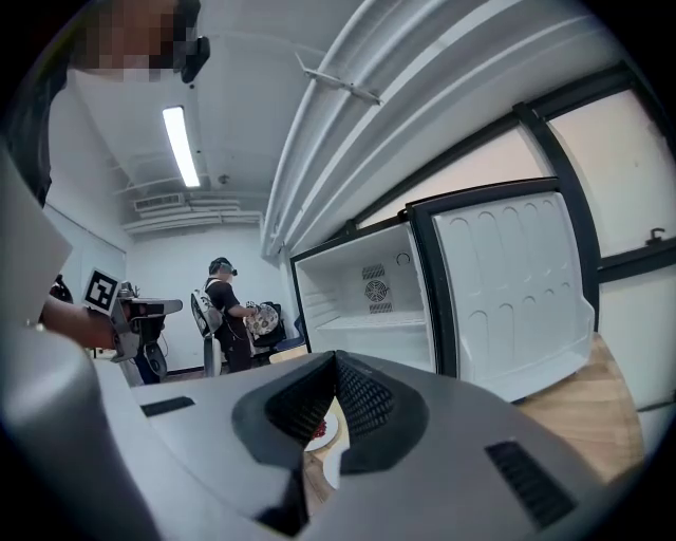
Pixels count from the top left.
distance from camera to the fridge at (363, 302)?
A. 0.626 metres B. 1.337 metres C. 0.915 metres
A.
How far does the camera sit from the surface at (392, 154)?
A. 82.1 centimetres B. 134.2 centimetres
A.
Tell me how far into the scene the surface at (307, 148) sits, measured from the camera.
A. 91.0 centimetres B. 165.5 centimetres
A.
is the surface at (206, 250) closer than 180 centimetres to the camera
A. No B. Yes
A.
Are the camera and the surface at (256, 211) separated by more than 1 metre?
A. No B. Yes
B.
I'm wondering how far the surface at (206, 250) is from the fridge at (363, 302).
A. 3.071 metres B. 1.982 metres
A.
